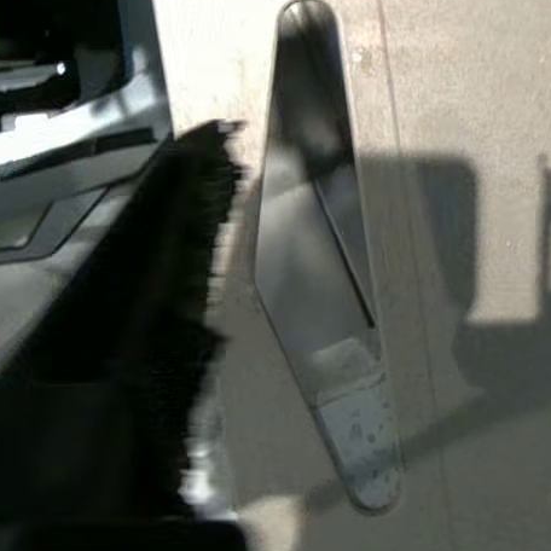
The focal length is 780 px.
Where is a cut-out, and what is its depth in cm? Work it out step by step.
Location: (319, 214)
Edges: (278, 20), (342, 484)
Span in pixels = √((342 − 278)² + (484 − 20)²) = 468 px
Real span ≈ 13.3 cm
Depth = focal length × real span ÷ span in pixels = 780 × 13.3 ÷ 468 = 22.2 cm
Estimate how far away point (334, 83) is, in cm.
21.7
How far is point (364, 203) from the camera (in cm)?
21.7
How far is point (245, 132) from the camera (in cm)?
21.3
